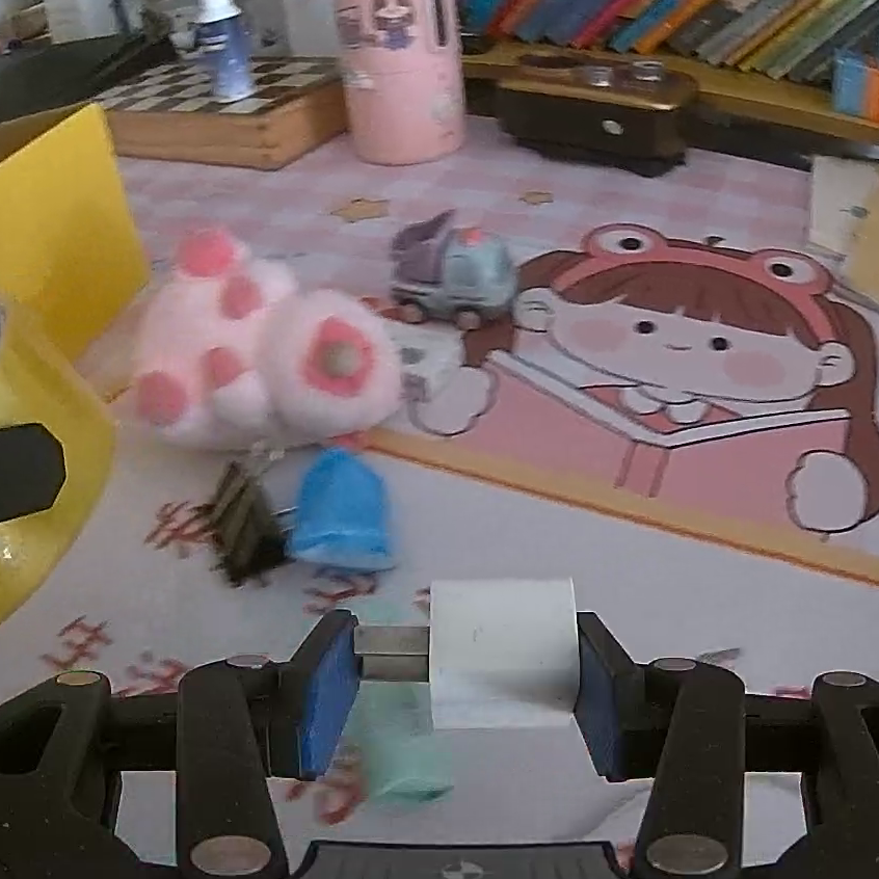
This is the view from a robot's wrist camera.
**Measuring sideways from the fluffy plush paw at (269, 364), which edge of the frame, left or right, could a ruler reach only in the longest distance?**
right

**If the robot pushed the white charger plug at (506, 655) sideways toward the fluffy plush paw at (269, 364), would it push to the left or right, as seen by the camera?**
left

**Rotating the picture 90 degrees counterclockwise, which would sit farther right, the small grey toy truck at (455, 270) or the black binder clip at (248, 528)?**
the black binder clip

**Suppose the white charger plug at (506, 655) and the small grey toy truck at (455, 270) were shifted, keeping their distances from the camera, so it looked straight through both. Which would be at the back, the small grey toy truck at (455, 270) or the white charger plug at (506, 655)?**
the small grey toy truck

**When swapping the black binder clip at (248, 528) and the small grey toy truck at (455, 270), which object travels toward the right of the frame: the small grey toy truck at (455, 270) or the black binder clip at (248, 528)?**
the black binder clip

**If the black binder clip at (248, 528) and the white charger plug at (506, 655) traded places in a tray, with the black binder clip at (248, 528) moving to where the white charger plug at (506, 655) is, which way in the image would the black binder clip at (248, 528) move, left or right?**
right

